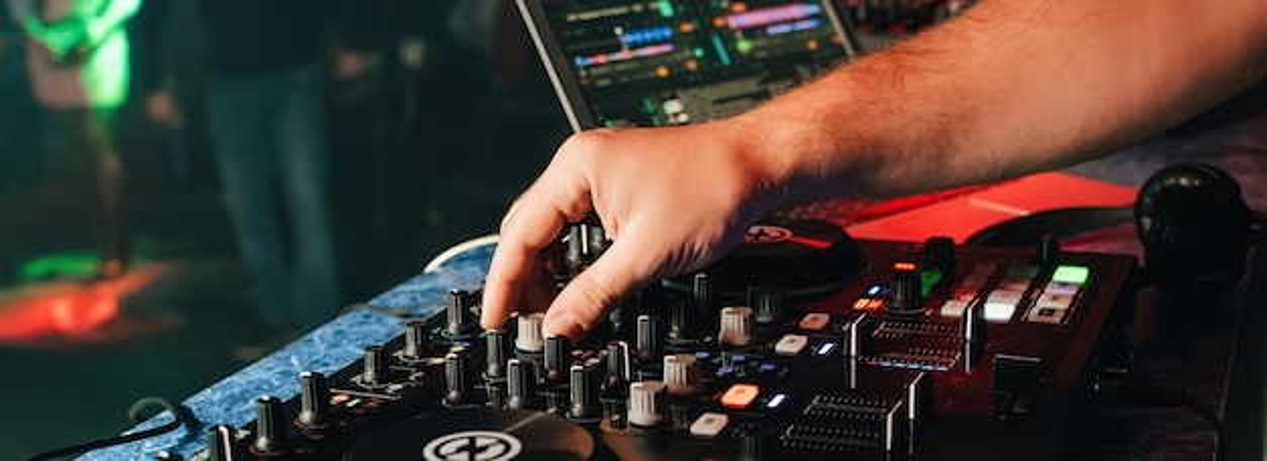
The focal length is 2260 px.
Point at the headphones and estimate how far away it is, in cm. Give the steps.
Location: (1166, 229)
Endpoints: (970, 237), (1261, 231)
Span in the image = √((1261 − 970)² + (237 − 231)²) = 291 px
Actual span ≈ 19.0 cm
Depth = focal length × actual span ÷ span in the image = 2260 × 19.0 ÷ 291 = 147.6 cm
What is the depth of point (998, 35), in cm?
124.3
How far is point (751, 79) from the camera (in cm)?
174.6
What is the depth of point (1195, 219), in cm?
147.3
